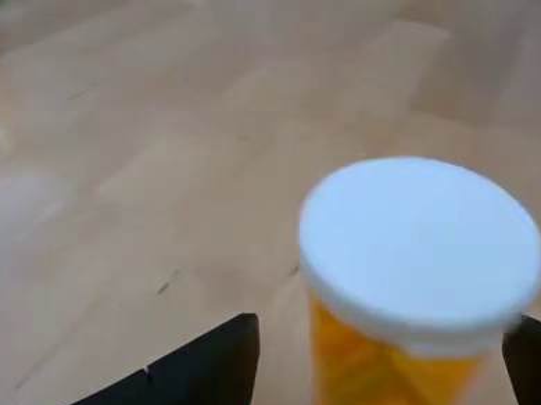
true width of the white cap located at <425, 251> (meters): 0.04
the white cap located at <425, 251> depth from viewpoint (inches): 3
